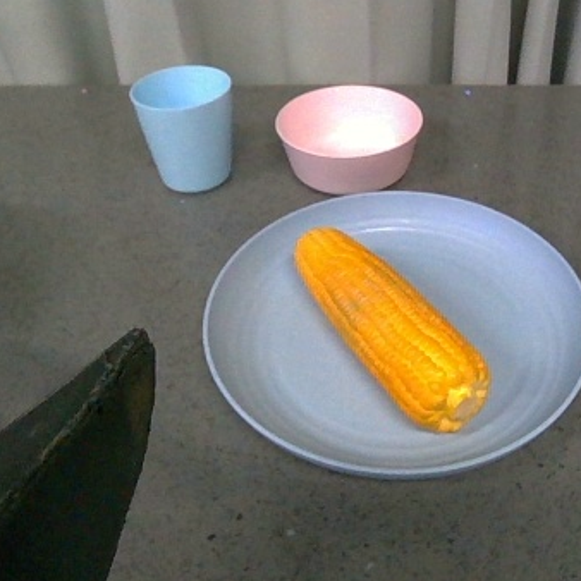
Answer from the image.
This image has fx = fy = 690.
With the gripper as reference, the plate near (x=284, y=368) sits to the left.
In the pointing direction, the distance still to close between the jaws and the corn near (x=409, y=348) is 19.0 cm.
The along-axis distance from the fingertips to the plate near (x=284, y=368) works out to 21.4 cm.
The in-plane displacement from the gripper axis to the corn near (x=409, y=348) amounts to 0.7 cm right and 17.7 cm down.
